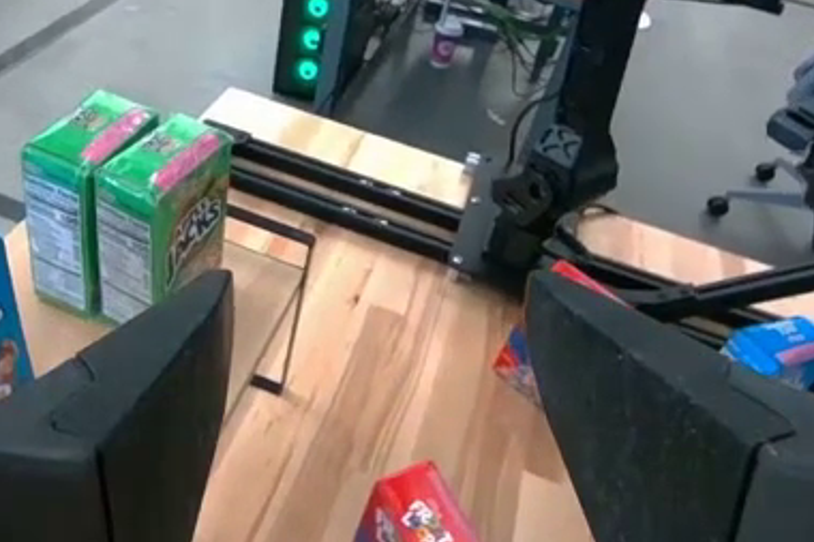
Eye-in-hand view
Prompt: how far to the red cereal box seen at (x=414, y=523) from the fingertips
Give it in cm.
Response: 33 cm, roughly.

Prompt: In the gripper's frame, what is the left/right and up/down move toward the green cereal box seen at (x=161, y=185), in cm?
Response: Shift 10 cm to the left and 7 cm down.

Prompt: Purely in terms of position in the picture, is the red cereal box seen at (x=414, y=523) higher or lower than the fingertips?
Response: The red cereal box seen at (x=414, y=523) is lower in the picture.

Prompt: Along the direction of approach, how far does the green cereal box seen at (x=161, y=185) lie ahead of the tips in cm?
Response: That'd be 24 cm.

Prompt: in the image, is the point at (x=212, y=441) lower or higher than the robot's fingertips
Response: In the image, the point at (x=212, y=441) appears lower than the robot's fingertips.

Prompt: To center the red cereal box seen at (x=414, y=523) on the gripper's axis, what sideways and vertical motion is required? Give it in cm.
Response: The sideways and vertical offset from the gripper's axis to the red cereal box seen at (x=414, y=523) is 4 cm to the right and 26 cm down.

